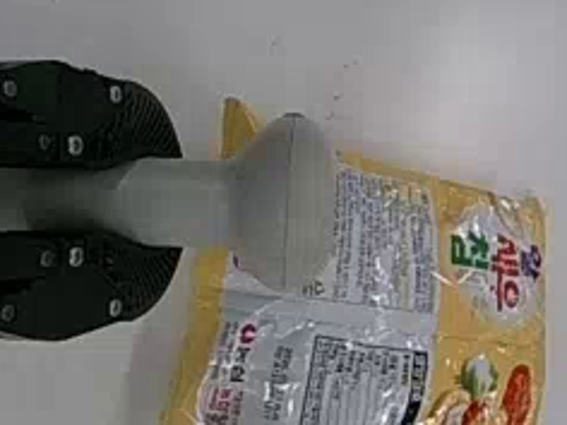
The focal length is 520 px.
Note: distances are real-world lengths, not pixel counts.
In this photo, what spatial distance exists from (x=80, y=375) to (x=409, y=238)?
18.0 cm

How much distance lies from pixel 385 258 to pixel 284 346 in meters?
0.07

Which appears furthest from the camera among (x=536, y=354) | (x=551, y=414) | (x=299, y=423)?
(x=551, y=414)

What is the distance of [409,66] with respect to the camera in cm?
36.1

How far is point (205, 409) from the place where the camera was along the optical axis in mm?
257

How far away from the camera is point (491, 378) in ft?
0.97

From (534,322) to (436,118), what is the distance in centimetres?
15.5

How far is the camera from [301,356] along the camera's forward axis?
26.4 centimetres

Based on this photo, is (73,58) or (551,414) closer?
(73,58)

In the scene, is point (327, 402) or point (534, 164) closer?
point (327, 402)

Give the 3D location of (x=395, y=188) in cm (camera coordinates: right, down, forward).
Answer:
(6.4, -1.4, 29.3)

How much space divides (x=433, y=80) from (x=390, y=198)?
130 mm

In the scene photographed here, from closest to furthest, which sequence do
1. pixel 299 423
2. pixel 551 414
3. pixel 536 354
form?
pixel 299 423 → pixel 536 354 → pixel 551 414

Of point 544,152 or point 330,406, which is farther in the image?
point 544,152

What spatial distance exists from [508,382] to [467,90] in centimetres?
21.1

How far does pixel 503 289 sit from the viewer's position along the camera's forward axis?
30.3 centimetres

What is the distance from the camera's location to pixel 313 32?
332 millimetres

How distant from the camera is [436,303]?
0.915ft

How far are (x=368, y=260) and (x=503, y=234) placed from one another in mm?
101

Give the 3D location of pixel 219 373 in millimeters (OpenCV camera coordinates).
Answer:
(-30, 78, 260)

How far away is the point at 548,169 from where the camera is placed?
411 mm

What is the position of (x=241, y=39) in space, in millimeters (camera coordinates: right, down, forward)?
(-24, -103, 311)

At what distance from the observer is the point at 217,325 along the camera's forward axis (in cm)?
26.4
